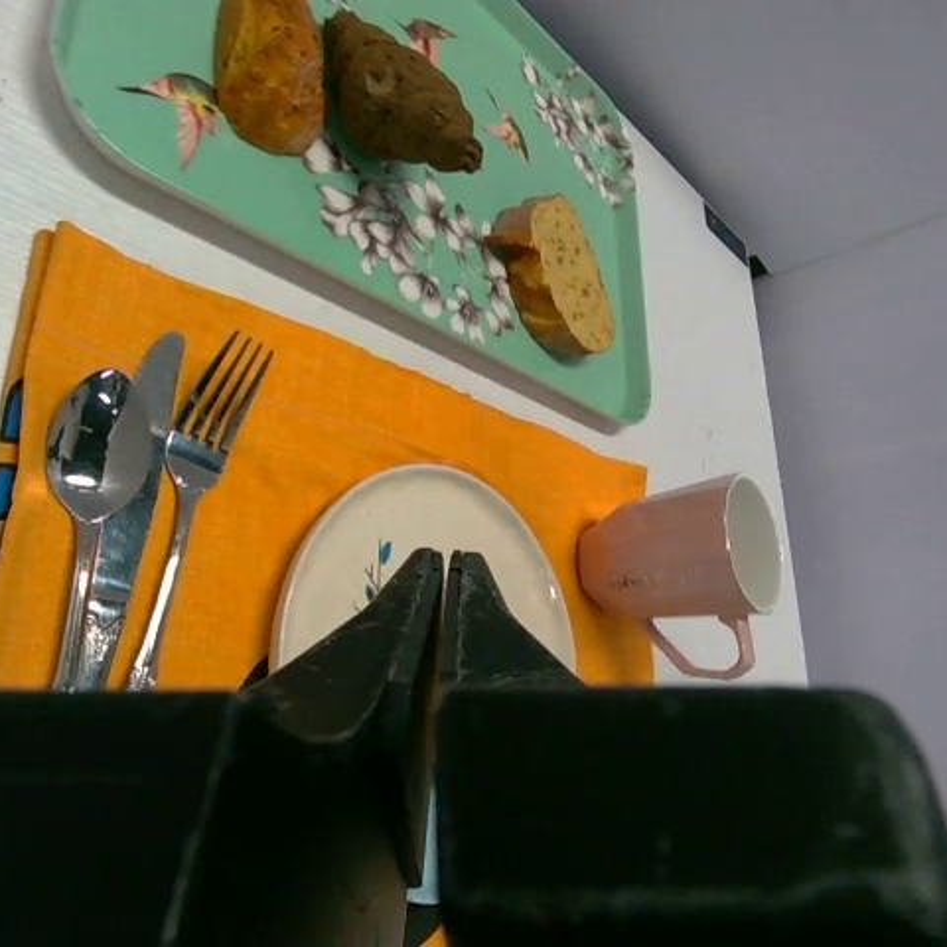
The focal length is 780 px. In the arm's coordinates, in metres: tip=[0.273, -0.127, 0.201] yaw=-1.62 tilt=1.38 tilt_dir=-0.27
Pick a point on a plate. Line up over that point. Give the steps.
Plate: at (413, 508)
Spot straight below the gripper: (50, 663)
Error right in the image ≈ 0.153 m
Error up in the image ≈ 0.097 m
Image right, in the arm's axes = (cos(yaw), sin(yaw)) = (cos(-1.62), sin(-1.62)) = (-0.049, -0.999)
Image up, in the arm's axes = (-sin(yaw), cos(yaw)) = (0.999, -0.049)
Move = error right × image right + error up × image up = 0.153 × (-0.049, -0.999) + 0.097 × (0.999, -0.049) = (0.089, -0.158) m
Target = tip + move = (0.273, -0.127) + (0.089, -0.158) = (0.362, -0.285) m
Distance to move = √(0.089² + (-0.158)²) = 0.181 m
Lined up already (within 0.02 m)? 0.181 ≥ 0.02, so no
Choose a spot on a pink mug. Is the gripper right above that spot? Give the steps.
Pink mug: at (693, 551)
Spot straight below the gripper: (50, 663)
Error right in the image ≈ 0.296 m
Error up in the image ≈ 0.092 m
Image right, in the arm's axes = (cos(yaw), sin(yaw)) = (cos(-1.62), sin(-1.62)) = (-0.049, -0.999)
Image up, in the arm's axes = (-sin(yaw), cos(yaw)) = (0.999, -0.049)
Move = error right × image right + error up × image up = 0.296 × (-0.049, -0.999) + 0.092 × (0.999, -0.049) = (0.077, -0.300) m
Target = tip + move = (0.273, -0.127) + (0.077, -0.300) = (0.350, -0.427) m
Distance to move = √(0.077² + (-0.300)²) = 0.310 m
Lined up (within 0.02 m)? 0.310 ≥ 0.02, so no
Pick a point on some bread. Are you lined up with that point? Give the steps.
Bread: at (267, 50)
Spot straight below the gripper: (50, 663)
Error right in the image ≈ 0.021 m
Error up in the image ≈ 0.277 m
Image right, in the arm's axes = (cos(yaw), sin(yaw)) = (cos(-1.62), sin(-1.62)) = (-0.049, -0.999)
Image up, in the arm's axes = (-sin(yaw), cos(yaw)) = (0.999, -0.049)
Move = error right × image right + error up × image up = 0.021 × (-0.049, -0.999) + 0.277 × (0.999, -0.049) = (0.276, -0.035) m
Target = tip + move = (0.273, -0.127) + (0.276, -0.035) = (0.549, -0.162) m
Distance to move = √(0.276² + (-0.035)²) = 0.278 m
Lined up (within 0.02 m)? 0.278 ≥ 0.02, so no
